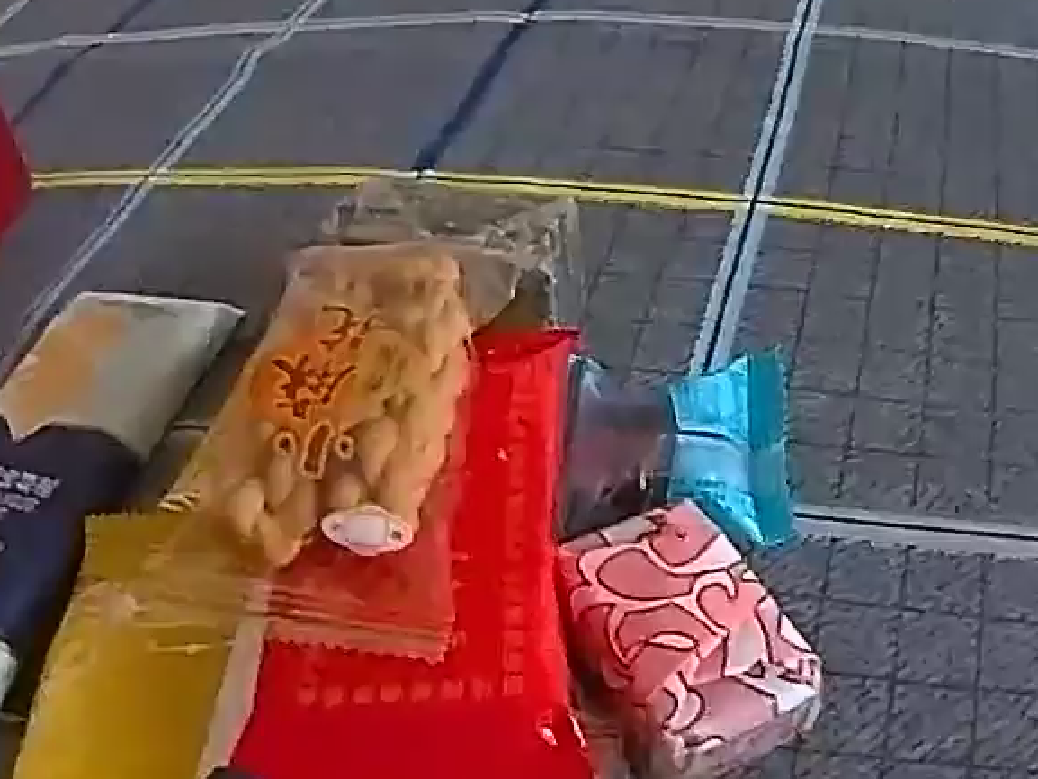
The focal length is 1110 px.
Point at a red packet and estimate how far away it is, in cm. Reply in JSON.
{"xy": [680, 634], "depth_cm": 18.7}
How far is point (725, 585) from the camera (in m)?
0.195
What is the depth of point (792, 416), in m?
0.253
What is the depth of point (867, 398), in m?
0.256
